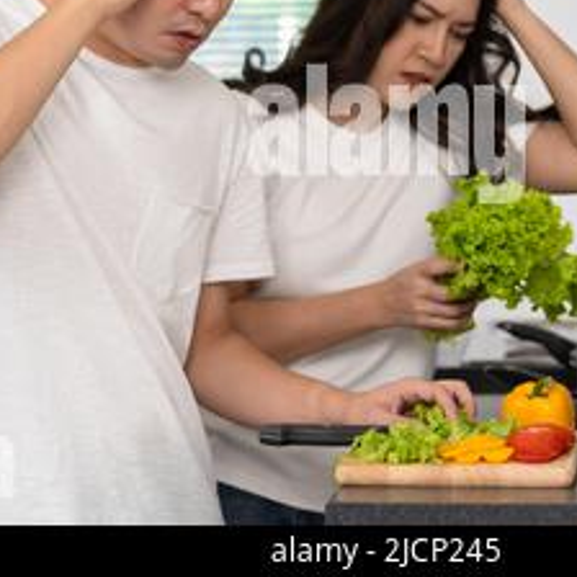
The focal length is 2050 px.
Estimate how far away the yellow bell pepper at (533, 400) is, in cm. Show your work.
Opposite edges: (500, 405), (575, 406)
Physical size ≈ 8.8 cm
Size in pixels = sqrt((575 - 500)^2 + (406 - 405)^2) = 75 px
Depth = focal length * physical size / size in pixels = 2050 * 8.8 / 75 = 240.5 cm
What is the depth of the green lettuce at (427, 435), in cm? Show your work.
Opposite edges: (357, 435), (508, 434)
Physical size ≈ 16.1 cm
Size in pixels = sqrt((508 - 357)^2 + (435 - 434)^2) = 151 px
Depth = focal length * physical size / size in pixels = 2050 * 16.1 / 151 = 218.6 cm
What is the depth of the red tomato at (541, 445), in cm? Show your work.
Opposite edges: (507, 443), (575, 438)
Physical size ≈ 7.2 cm
Size in pixels = sqrt((575 - 507)^2 + (443 - 438)^2) = 68 px
Depth = focal length * physical size / size in pixels = 2050 * 7.2 / 68 = 217.1 cm
